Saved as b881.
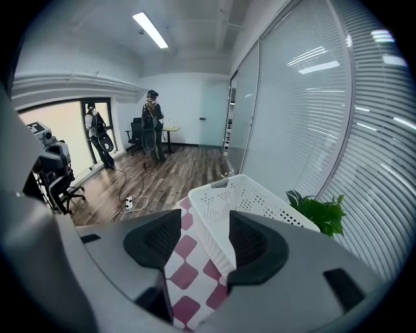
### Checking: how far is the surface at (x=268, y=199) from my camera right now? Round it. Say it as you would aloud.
Thirty-one centimetres

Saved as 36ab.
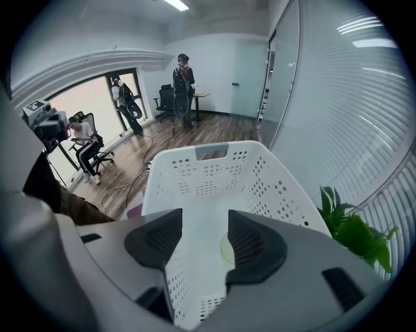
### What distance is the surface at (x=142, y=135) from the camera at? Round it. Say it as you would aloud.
Two hundred twenty-nine centimetres

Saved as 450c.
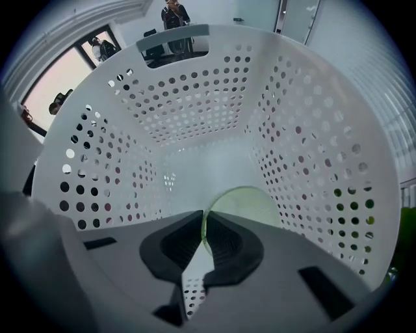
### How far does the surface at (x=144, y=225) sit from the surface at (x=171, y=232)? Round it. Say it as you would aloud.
Three centimetres

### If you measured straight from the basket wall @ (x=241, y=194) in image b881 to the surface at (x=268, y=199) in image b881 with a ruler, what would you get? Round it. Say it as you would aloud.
Thirteen centimetres

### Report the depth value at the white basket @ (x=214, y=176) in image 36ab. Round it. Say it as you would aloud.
Twenty-eight centimetres

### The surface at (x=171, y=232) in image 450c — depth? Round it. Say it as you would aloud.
Seven centimetres

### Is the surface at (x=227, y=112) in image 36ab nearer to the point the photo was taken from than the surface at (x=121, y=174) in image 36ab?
No

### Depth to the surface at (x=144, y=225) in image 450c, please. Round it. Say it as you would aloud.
Seven centimetres

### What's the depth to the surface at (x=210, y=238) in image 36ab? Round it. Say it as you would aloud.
Twenty-six centimetres

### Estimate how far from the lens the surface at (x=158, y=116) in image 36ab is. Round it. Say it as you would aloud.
Three hundred twenty-two centimetres

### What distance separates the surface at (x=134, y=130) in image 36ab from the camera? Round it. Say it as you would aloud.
Two hundred twenty-seven centimetres

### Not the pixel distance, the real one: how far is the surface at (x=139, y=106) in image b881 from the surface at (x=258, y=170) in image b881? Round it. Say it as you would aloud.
Four hundred twelve centimetres

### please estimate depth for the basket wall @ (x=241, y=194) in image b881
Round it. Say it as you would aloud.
Forty-two centimetres

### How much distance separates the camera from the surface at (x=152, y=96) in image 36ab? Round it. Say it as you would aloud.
Two hundred sixty-five centimetres

